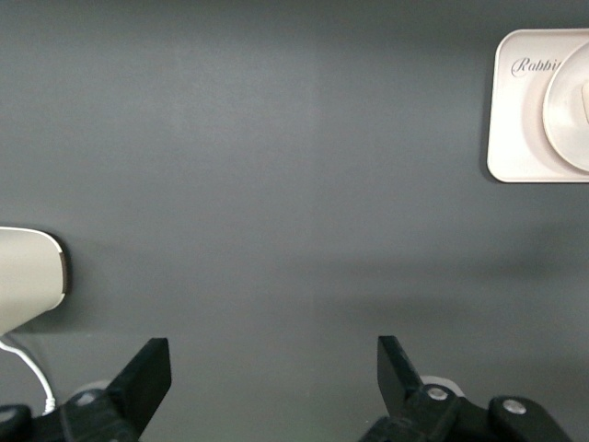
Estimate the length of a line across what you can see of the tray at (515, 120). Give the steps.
True span: about 22.4 cm
Edge pixels: (538, 29), (538, 181)
Span in the image = 181 - 29 = 152 px
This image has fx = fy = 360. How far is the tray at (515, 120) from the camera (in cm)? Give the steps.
Depth = focal length * true span / span in the image = 360 * 22.4 / 152 = 53.1 cm
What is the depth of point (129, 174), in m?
0.560
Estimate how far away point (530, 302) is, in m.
0.589
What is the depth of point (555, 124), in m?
0.545
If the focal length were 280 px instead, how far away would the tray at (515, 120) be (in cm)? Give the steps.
Depth = focal length * true span / span in the image = 280 * 22.4 / 152 = 41.3 cm
